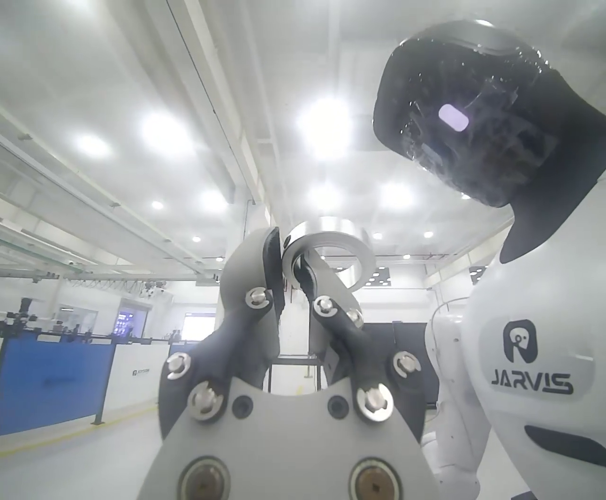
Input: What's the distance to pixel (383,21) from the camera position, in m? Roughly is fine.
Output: about 2.71 metres
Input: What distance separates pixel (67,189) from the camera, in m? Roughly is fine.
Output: about 4.06 metres
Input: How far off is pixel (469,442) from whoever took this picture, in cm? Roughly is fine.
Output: about 36 centimetres
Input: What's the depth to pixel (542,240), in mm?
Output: about 176 millimetres
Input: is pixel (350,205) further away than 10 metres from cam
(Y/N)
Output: N
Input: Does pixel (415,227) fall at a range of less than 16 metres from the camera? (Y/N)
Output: Y
